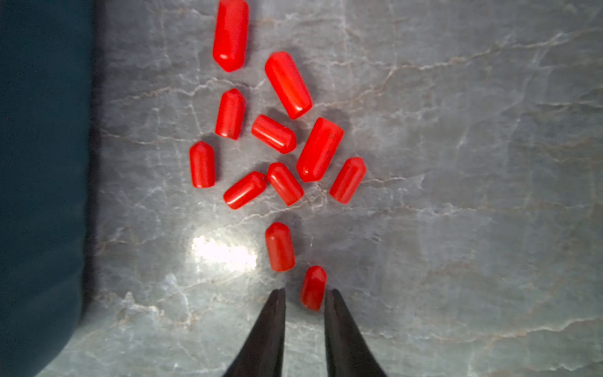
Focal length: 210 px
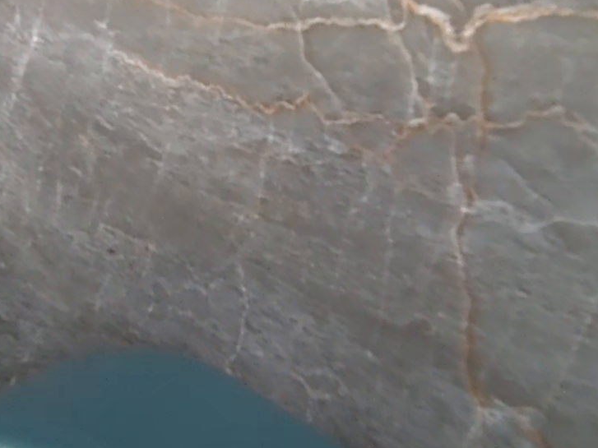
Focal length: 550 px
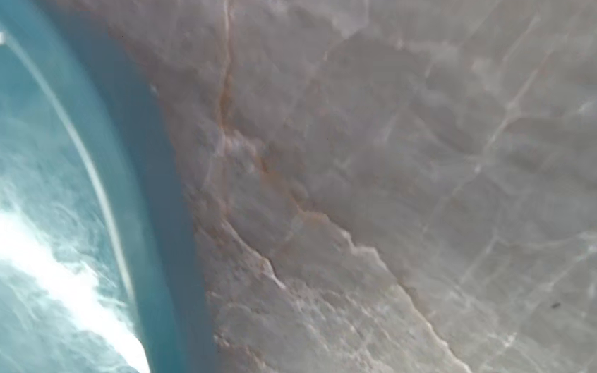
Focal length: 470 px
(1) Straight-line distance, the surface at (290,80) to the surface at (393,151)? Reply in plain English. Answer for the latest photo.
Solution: About 0.031 metres apart.
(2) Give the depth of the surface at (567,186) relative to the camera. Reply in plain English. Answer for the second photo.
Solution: Roughly 0.110 metres from the viewpoint.
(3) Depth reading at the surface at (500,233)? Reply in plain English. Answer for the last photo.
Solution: Around 0.134 metres.
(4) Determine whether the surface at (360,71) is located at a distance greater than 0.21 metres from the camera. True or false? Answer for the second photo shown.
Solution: false
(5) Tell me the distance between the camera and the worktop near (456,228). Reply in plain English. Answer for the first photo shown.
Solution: I'd say 0.094 metres.
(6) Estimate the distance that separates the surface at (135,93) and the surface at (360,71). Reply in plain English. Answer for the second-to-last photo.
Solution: roughly 0.046 metres
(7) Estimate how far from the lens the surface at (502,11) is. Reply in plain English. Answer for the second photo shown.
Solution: The depth is 0.108 metres.
